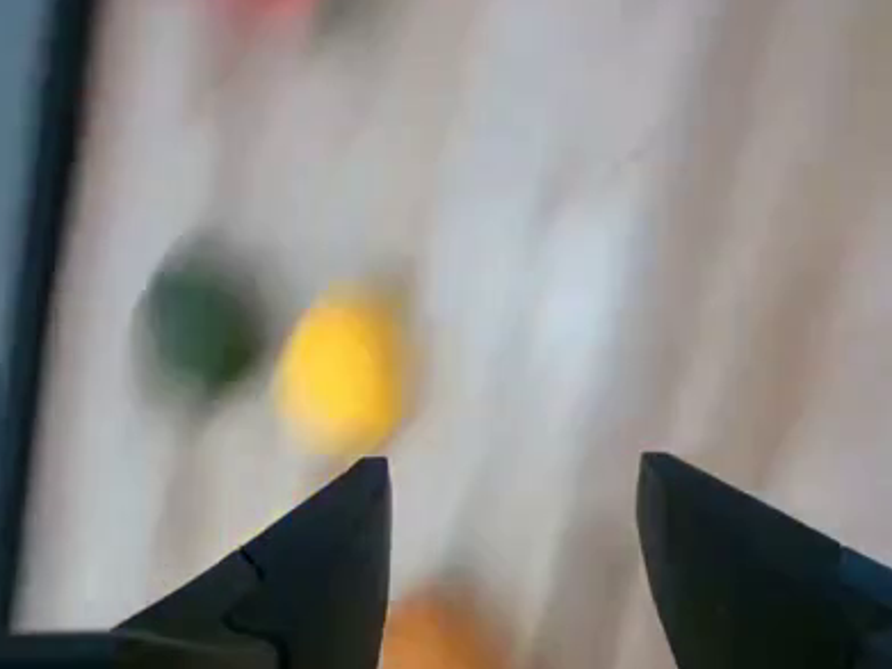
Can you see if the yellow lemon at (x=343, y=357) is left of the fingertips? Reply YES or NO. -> YES.
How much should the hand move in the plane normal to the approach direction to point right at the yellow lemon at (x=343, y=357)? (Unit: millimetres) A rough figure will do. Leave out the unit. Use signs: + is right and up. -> (-55, -53)
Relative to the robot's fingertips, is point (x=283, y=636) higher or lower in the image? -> Lower.
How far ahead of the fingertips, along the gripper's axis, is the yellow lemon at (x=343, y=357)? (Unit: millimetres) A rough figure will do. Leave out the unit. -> 208
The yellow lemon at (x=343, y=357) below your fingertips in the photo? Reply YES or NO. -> NO.
